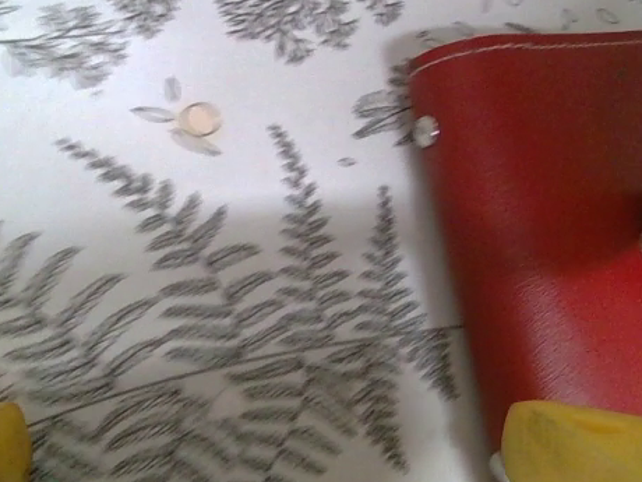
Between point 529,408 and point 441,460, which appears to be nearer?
point 529,408

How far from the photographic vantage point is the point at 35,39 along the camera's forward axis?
103 millimetres

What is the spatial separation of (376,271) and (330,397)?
29 millimetres

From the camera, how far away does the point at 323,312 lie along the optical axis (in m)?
0.116

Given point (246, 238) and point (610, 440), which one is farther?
point (246, 238)

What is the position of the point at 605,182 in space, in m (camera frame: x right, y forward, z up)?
(0.061, 0.122, 0.013)

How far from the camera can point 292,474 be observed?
0.361 ft

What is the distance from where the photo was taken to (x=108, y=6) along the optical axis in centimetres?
10.8

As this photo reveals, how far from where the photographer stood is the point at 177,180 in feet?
0.358

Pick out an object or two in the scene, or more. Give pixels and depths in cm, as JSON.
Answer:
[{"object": "card holder", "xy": [550, 211], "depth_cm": 11.6}]

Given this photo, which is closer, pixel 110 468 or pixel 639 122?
pixel 110 468

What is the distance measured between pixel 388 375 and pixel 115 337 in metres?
0.058

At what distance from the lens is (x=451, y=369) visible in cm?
12.5

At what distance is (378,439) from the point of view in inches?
4.61

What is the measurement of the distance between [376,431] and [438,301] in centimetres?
3.2

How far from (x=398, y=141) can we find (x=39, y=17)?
0.267 feet

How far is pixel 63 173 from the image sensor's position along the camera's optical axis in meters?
0.102

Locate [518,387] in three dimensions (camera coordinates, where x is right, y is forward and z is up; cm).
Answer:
(4.0, 11.3, -2.9)
